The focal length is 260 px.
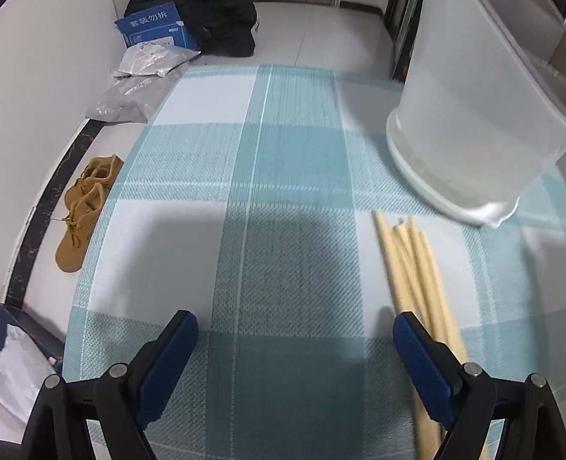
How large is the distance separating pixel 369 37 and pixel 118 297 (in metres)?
1.762

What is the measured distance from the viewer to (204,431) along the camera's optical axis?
0.091 meters

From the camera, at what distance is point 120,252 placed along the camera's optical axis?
131mm

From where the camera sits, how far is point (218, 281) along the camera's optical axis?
0.126m

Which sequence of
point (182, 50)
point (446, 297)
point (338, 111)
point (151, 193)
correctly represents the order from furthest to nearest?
1. point (182, 50)
2. point (338, 111)
3. point (151, 193)
4. point (446, 297)

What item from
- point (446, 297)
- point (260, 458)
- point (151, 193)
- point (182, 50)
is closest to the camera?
point (260, 458)

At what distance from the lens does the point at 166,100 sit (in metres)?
0.199

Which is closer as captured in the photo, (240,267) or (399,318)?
(399,318)

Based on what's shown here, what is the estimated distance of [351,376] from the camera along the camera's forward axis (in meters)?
0.106

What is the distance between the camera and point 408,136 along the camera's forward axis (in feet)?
0.459

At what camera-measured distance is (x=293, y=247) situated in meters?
0.136

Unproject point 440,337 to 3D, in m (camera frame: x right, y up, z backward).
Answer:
(0.080, -0.054, -0.109)

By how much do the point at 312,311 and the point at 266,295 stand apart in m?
0.023

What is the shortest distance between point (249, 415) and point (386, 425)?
0.213 ft

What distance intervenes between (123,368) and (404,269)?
0.136 metres

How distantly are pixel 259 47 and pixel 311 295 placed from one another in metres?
1.353

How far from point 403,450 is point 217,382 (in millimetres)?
98

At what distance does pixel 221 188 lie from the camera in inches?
6.02

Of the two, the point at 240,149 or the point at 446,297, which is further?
the point at 240,149

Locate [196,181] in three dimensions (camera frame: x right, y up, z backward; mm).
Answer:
(-53, 30, -155)

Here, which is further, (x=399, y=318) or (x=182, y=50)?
(x=182, y=50)

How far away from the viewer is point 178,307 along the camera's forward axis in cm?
11.9

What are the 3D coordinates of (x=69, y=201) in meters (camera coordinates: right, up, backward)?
(-0.644, 0.097, -0.601)
